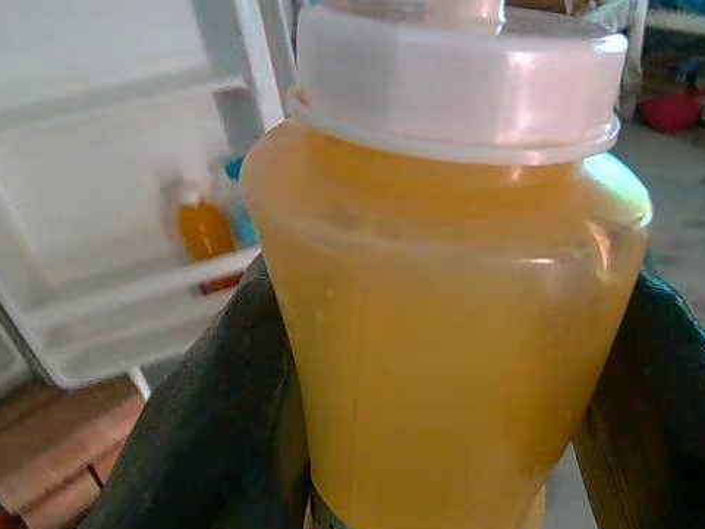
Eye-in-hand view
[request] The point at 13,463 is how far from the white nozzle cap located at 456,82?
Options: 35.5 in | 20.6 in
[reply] 35.5 in
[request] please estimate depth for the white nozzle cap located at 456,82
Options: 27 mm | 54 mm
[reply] 54 mm
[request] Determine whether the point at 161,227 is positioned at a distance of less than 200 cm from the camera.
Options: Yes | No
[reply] Yes
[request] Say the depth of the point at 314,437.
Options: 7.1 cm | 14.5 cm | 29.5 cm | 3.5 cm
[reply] 7.1 cm
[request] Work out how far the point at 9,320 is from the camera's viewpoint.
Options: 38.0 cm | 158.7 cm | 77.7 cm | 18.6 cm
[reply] 77.7 cm
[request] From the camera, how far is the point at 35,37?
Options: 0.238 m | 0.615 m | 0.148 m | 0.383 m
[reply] 0.615 m
